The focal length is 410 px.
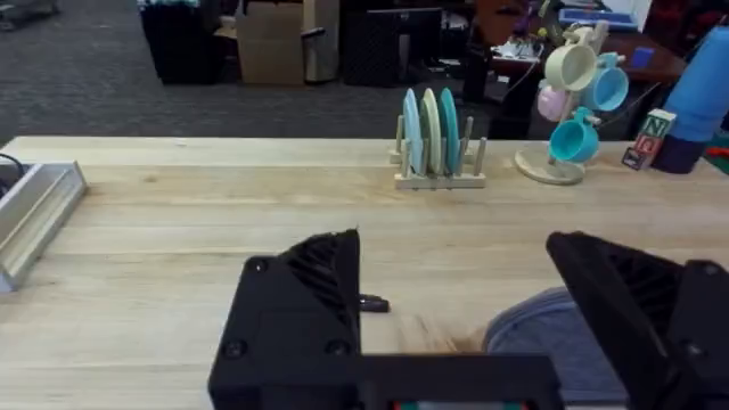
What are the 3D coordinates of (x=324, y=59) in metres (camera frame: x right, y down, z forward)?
(-0.283, -1.136, 3.156)

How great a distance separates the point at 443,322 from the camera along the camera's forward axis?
1.300 feet

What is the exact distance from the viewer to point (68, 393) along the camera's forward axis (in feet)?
1.077

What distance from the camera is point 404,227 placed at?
50.7 cm

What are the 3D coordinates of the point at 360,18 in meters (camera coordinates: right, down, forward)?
(-0.005, -1.379, 3.007)

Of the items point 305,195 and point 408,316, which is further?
point 305,195

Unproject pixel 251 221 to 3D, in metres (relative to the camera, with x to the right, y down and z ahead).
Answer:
(-0.134, 0.015, 0.504)

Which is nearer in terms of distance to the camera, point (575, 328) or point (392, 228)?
point (575, 328)

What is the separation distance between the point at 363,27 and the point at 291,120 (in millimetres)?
936

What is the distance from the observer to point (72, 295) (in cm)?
40.5

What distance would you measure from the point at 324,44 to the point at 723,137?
2771 mm

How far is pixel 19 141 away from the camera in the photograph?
627 millimetres

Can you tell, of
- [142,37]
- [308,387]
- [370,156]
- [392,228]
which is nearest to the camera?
[308,387]

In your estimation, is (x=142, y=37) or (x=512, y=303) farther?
(x=142, y=37)

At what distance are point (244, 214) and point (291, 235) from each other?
0.071 meters

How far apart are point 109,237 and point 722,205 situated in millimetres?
787

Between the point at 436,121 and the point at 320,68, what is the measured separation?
2861 millimetres

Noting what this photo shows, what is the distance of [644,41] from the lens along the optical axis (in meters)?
1.697

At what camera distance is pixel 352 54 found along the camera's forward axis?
3.121 m

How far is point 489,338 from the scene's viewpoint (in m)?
0.342

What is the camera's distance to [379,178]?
59.1cm

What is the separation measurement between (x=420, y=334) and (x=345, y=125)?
2.400m

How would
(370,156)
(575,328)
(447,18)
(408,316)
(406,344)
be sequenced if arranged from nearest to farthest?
(575,328), (406,344), (408,316), (370,156), (447,18)
